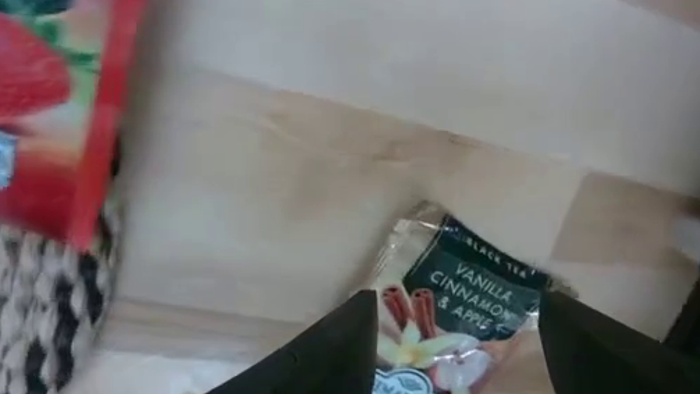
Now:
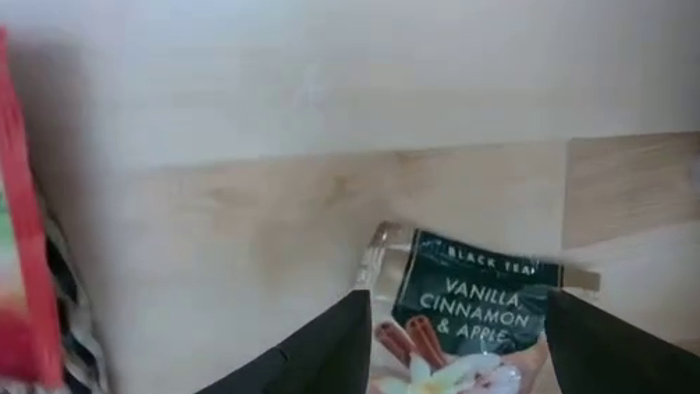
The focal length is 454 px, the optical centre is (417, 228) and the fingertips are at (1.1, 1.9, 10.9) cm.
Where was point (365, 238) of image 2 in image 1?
[401, 206]
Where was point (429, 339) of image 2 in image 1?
[427, 310]
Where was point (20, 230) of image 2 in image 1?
[101, 96]
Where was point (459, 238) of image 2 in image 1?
[474, 226]
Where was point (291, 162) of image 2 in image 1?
[354, 111]
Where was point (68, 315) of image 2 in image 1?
[106, 187]
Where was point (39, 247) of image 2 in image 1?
[113, 117]
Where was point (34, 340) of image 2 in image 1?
[72, 201]
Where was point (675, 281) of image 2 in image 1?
[627, 313]
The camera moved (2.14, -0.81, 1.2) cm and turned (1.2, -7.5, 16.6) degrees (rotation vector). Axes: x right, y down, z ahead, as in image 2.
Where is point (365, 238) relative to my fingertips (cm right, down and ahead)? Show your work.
Same point in image 1: (401, 206)
Lens distortion: small
Corrected for the turn = (401, 206) rotated by (-1.2, 7.5, -16.6) degrees = (455, 212)
Shift in x = 455 − 365 = 90 px
Pixels from centre = 455 − 417 = 38 px
Depth = (focal length × move right − pixels from centre × move ahead) ÷ shift = (454 × 2.14 − 38 × 1.2) ÷ 90 = (971.56 − 45.6) ÷ 90 = 925.96 ÷ 90 = 10.3 cm
Right of the camera = (x − centre x) × depth ÷ focal length = (365 − 417) × 10.3 ÷ 454 = -1.2 cm
Down from the camera = (y − centre y) × depth ÷ focal length = (238 − 228) × 10.3 ÷ 454 = 0.2 cm
Offset = (right, down, depth) − fingertips = (-1.2, 0.2, 10.3) − (1.1, 1.9, 10.9) = (-2.3, -1.7, -0.6) cm
Between the fingers? maybe
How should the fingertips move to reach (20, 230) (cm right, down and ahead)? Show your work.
Same point in image 1: (101, 96)
Lens distortion: small
Corrected for the turn = (101, 96) rotated by (-1.2, 7.5, -16.6) degrees = (162, 196)
Shift in x = 162 − 20 = 142 px
Pixels from centre = 162 − 417 = -255 px
Depth = (focal length × move right − pixels from centre × move ahead) ÷ shift = (454 × 2.14 − (-255) × 1.2) ÷ 142 = (971.56 − (-306)) ÷ 142 = 1277.56 ÷ 142 = 9.0 cm
Right of the camera = (x − centre x) × depth ÷ focal length = (20 − 417) × 9.0 ÷ 454 = -7.9 cm
Down from the camera = (y − centre y) × depth ÷ focal length = (230 − 228) × 9.0 ÷ 454 = 0.0 cm
Offset = (right, down, depth) − fingertips = (-7.9, 0.0, 9.0) − (1.1, 1.9, 10.9) = (-9.0, -1.9, -1.9) cm
Between the fingers? no
